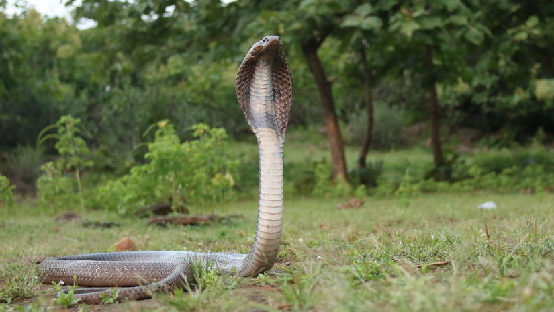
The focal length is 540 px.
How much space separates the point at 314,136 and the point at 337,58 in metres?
6.38

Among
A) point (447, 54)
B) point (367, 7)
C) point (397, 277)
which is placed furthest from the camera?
point (447, 54)

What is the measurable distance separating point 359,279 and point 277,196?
2.14 feet

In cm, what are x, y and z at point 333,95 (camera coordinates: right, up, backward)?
(151, 162, -1444)

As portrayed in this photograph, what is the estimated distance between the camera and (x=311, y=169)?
12.9 m

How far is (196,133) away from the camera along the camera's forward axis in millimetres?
7164

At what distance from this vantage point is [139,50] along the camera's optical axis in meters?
10.7

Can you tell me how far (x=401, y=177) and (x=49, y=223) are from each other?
7.57m

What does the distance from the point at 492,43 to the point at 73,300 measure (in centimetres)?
899

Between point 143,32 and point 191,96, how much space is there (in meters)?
4.62

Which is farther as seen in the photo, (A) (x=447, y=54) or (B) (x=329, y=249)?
(A) (x=447, y=54)

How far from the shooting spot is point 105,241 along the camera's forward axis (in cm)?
542

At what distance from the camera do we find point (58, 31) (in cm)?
1756

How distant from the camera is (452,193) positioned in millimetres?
10047

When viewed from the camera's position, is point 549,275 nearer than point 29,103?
Yes

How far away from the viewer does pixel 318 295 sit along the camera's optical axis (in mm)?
2213

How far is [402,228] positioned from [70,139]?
5.19 m

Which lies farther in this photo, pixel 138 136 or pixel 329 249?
pixel 138 136

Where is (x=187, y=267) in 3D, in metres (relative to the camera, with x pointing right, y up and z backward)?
(-0.52, -0.64, -3.12)

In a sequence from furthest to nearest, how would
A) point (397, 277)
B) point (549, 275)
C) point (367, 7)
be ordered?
1. point (367, 7)
2. point (397, 277)
3. point (549, 275)

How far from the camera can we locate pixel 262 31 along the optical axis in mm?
8234

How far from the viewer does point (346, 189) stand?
10172mm

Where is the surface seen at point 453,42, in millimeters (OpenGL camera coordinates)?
(2941, 1896, -9008)
